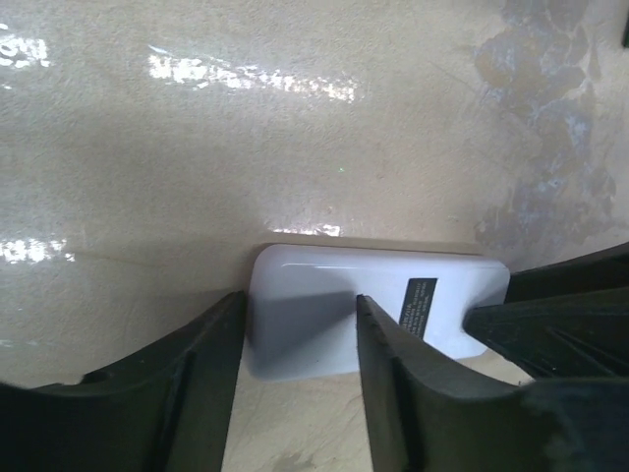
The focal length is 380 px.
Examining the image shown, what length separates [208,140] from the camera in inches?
5.14

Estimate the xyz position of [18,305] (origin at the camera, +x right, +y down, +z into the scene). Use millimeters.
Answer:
(-94, 21, 118)

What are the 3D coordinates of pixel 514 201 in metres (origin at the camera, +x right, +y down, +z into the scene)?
(0.106, -0.021, 0.209)

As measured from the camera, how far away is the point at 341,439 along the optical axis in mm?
197

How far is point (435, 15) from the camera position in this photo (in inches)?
6.18

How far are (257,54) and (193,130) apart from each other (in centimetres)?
3.4

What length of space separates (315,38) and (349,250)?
8.0 cm

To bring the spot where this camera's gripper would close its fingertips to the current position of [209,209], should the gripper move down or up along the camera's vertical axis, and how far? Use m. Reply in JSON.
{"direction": "up", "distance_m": 0.035}

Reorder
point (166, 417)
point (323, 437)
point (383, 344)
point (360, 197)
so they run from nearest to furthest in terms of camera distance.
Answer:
point (166, 417), point (383, 344), point (360, 197), point (323, 437)

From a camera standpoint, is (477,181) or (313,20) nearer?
(313,20)

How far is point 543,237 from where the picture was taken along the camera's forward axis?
0.229 metres

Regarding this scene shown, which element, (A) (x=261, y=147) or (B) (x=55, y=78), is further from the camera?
(A) (x=261, y=147)

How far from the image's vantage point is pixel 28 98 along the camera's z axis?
0.106 m

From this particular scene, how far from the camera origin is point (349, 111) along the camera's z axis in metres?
0.151

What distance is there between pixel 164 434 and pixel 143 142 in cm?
8.9

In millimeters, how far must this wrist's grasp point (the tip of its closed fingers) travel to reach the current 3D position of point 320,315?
10

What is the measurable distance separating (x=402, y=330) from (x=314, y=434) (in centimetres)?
11.3

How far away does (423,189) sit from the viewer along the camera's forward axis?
7.01 inches

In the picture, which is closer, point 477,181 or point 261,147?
point 261,147

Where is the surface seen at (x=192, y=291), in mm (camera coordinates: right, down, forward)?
(-48, 19, 142)

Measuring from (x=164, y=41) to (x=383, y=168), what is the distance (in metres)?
0.095

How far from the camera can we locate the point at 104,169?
119 mm

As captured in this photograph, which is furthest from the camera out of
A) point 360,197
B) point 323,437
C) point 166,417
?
point 323,437

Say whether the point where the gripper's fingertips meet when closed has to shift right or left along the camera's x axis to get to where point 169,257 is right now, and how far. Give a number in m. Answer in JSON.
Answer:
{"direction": "left", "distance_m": 0.045}

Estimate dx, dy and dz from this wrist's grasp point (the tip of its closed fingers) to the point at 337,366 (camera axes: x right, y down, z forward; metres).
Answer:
(0.015, 0.029, 0.012)

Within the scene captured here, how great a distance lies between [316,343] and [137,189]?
8.7 cm

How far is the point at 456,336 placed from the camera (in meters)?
0.187
